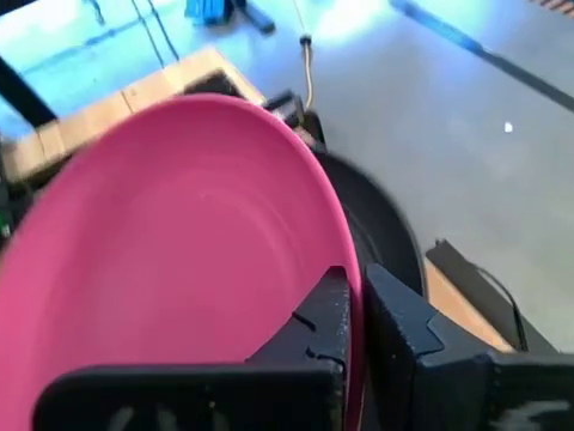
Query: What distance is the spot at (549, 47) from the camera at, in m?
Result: Roughly 1.710 m
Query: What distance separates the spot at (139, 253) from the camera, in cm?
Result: Roughly 18.3 cm
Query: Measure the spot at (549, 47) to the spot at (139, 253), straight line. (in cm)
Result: Roughly 215.9 cm
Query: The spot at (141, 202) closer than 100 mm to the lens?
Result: No
